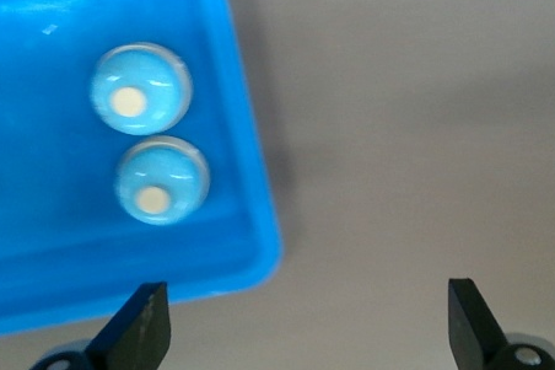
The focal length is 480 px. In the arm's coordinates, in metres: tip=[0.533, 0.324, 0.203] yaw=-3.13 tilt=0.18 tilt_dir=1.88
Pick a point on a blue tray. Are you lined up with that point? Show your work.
Blue tray: pixel (43, 248)
Going straight down, the gripper lands at: (307, 118)
Error right in the picture ≈ -0.213 m
Error up in the picture ≈ -0.100 m
Picture right, in the arm's axes = (cos(yaw), sin(yaw)) = (cos(-3.13), sin(-3.13)) = (-1.000, -0.012)
Picture up, in the arm's axes = (-sin(yaw), cos(yaw)) = (0.012, -1.000)
Move = error right * picture right + error up * picture up = -0.213 * (-1.000, -0.012) + (-0.100) * (0.012, -1.000) = (0.212, 0.103) m
Target = tip + move = (0.533, 0.324) + (0.212, 0.103) = (0.745, 0.427) m
Distance to move = sqrt(0.212^2 + 0.103^2) = 0.236 m
Lined up (within 0.02 m)? 0.236 >= 0.02, so no
